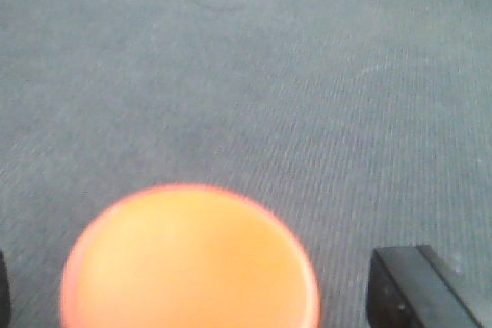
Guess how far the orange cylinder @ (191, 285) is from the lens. Roughly 8.8 cm.
